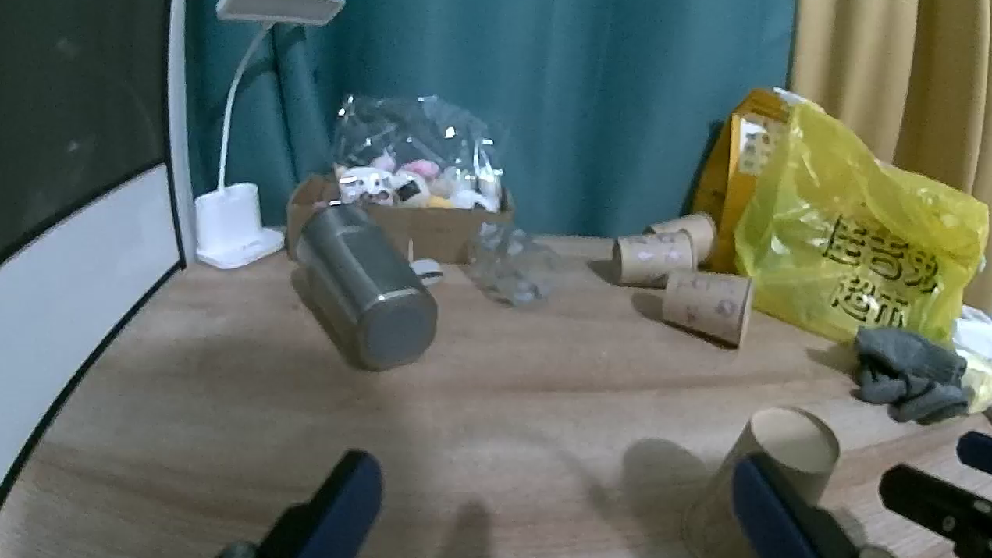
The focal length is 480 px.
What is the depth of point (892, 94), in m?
0.594
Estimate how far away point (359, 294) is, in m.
0.323
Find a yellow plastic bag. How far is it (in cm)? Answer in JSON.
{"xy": [844, 239], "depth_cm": 49.2}
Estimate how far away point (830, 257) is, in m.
0.497
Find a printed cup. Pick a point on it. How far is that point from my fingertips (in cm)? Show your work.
Where the fingertips would meet: pixel (553, 457), depth ≈ 13.1 cm
Printed cup: pixel (644, 261), depth ≈ 52.0 cm
Ahead = object depth − fingertip depth = 52.0 − 13.1 = 38.9 cm
Right of the fingertips ≈ 10.0 cm
Down from the fingertips ≈ -11.4 cm
Straight-line distance = √(ahead² + right² + down²) = √(38.9² + 10.0² + (-11.4)²) = 41.8 cm
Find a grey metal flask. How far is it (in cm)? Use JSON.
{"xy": [362, 286], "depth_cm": 32.7}
